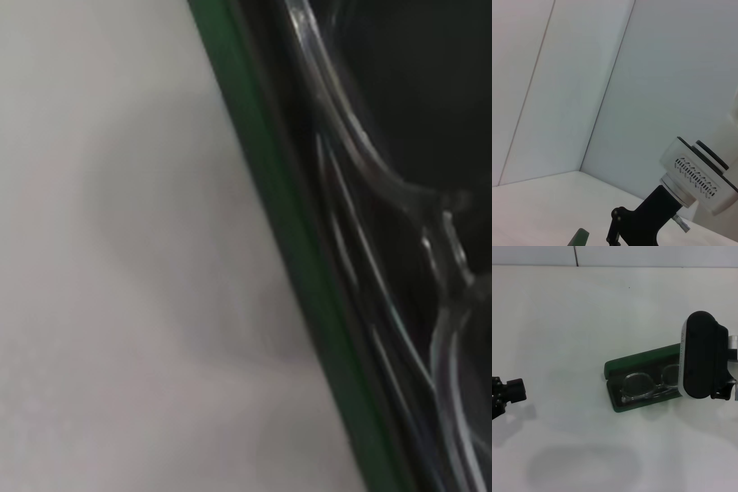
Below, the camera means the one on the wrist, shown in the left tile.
estimated depth of the surface at [258, 150] - 195 mm
distance camera to the surface at [186, 163] - 201 mm
the surface at [224, 91] camera distance - 200 mm
the surface at [354, 213] distance from lens - 190 mm
